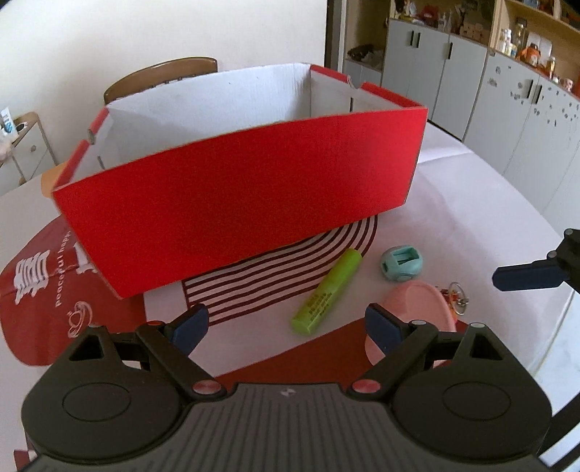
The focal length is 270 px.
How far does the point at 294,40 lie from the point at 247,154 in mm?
1151

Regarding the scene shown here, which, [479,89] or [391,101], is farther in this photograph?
[479,89]

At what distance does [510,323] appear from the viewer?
0.583 ft

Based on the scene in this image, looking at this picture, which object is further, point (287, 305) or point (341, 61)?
point (341, 61)

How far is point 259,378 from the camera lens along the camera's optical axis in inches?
6.48

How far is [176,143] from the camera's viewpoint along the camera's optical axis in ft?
1.039

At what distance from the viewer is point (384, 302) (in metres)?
0.191

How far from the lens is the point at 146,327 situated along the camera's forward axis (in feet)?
0.303

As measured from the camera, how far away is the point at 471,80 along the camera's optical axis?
1332mm

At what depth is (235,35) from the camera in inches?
32.93

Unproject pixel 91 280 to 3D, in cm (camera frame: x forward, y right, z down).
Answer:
(20.5, -18.3, 3.6)

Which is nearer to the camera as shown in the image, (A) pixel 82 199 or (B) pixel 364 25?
(A) pixel 82 199

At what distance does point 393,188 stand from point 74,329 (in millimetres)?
310

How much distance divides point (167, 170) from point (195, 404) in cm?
11.9

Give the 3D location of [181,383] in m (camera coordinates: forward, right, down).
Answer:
(0.060, -0.027, 0.036)

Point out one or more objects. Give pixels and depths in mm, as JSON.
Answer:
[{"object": "table", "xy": [471, 203], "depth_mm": 282}]

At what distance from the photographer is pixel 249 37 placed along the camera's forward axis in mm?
866

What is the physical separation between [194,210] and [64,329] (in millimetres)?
168
